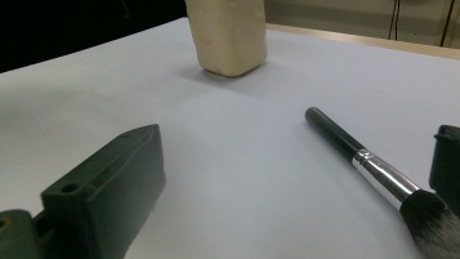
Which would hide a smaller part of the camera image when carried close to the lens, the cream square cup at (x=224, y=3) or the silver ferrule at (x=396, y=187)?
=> the silver ferrule
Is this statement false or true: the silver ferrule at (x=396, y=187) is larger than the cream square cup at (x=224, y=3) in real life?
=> false
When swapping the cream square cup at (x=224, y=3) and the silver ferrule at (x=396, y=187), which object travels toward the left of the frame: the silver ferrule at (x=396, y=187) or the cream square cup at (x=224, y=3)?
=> the silver ferrule
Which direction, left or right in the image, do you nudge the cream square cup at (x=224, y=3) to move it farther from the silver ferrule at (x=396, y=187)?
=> left
